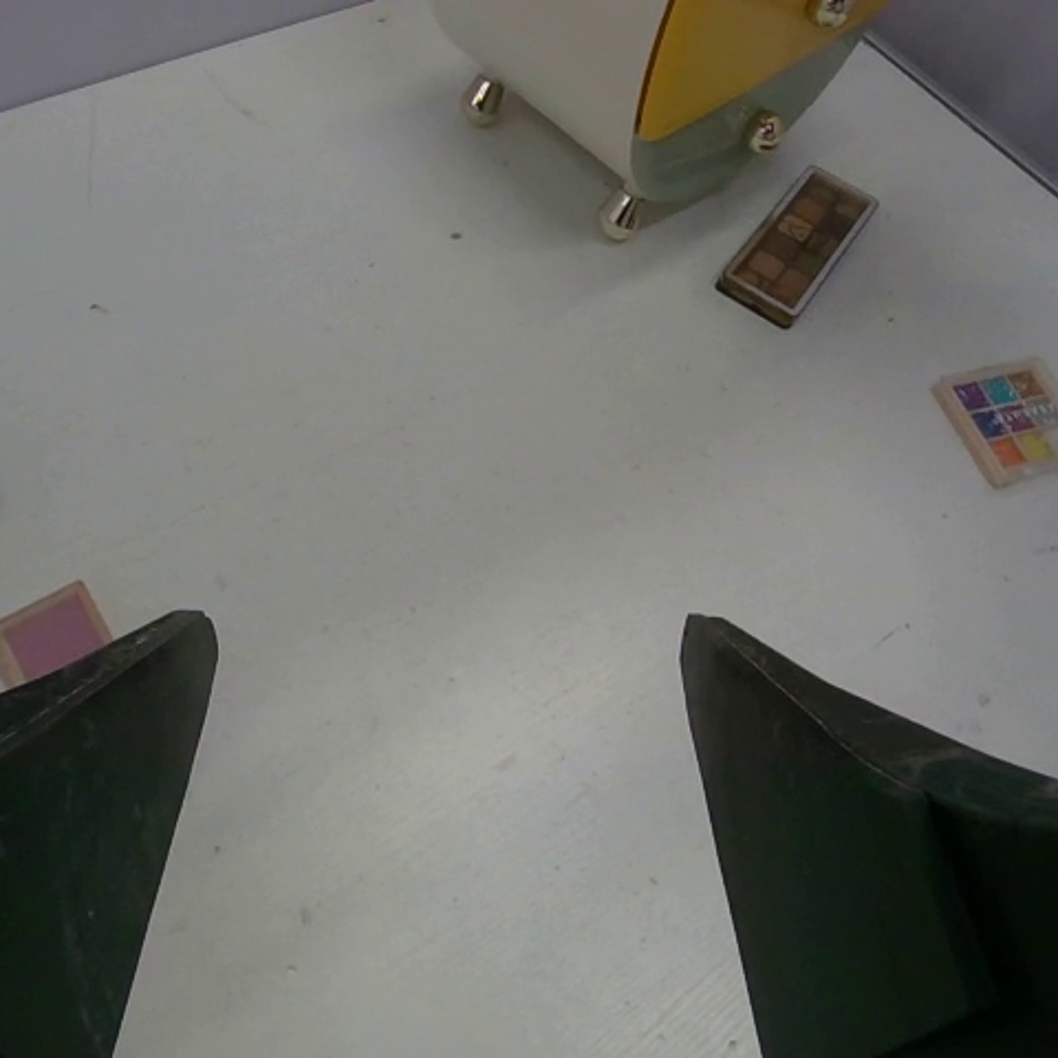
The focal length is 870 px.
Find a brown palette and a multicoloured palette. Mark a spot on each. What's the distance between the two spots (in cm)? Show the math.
Brown palette: at (823, 214), depth: about 54.7 cm
Multicoloured palette: at (1017, 424), depth: about 49.1 cm
Gap in the image plane: about 16.6 cm
Depth gap = 54.7 - 49.1 = 5.6 cm
Straight-line distance = sqrt(gap in the image plane^2 + depth gap^2) = sqrt(16.6^2 + 5.6^2) = 17.5 cm
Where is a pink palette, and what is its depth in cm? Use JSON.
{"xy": [58, 629], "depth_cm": 38.0}
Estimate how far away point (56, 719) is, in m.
0.097
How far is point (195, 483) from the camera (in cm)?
42.4
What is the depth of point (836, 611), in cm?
42.9
